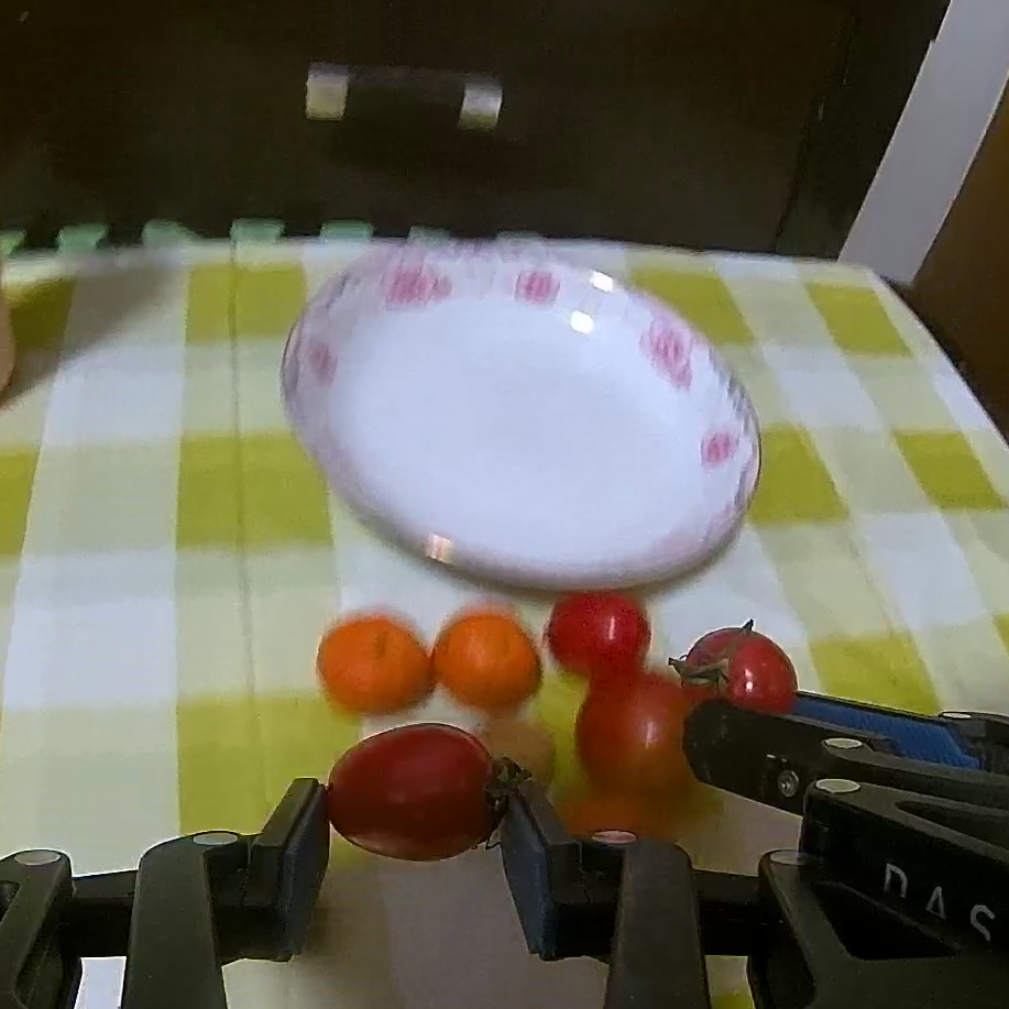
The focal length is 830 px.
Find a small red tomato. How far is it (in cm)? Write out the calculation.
Position in the image: (596, 632)
Edges: (548, 645), (647, 620)
Apparent size = sqrt((647 - 548)^2 + (645 - 620)^2) = 102 px
Physical size ≈ 3.2 cm
Depth = focal length * physical size / apparent size = 830 * 3.2 / 102 = 26.0 cm
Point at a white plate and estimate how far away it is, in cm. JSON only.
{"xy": [511, 420], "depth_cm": 31.6}
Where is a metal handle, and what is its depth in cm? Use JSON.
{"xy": [405, 85], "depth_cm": 31.5}
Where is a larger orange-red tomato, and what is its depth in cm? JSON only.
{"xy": [632, 734], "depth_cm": 21.8}
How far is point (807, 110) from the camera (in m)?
0.338
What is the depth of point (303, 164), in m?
0.357
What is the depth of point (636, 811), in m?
0.219
